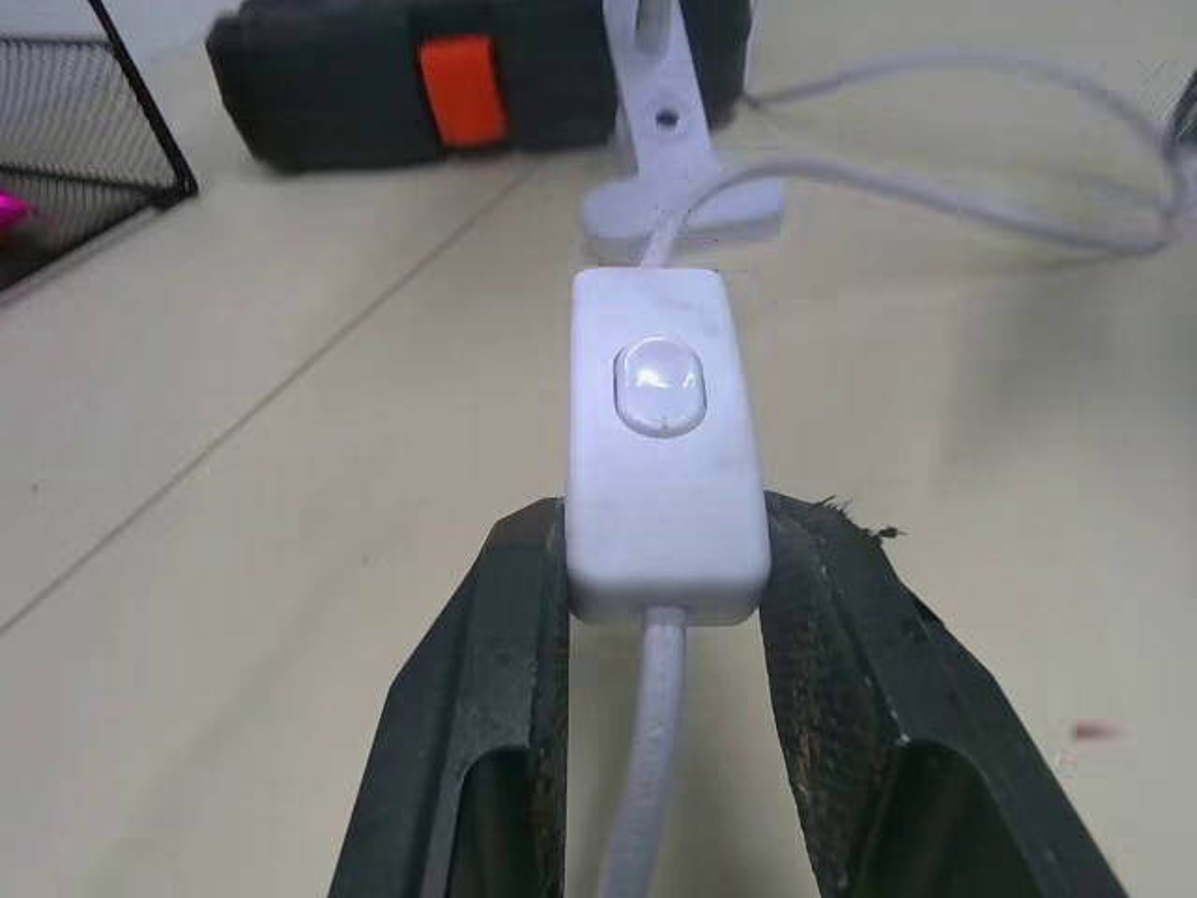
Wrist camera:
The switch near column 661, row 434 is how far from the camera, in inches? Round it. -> 4 in.
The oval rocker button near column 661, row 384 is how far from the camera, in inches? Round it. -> 4 in.
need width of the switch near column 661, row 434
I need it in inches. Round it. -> 1 in.
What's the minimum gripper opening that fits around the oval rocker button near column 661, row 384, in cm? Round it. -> 1 cm.
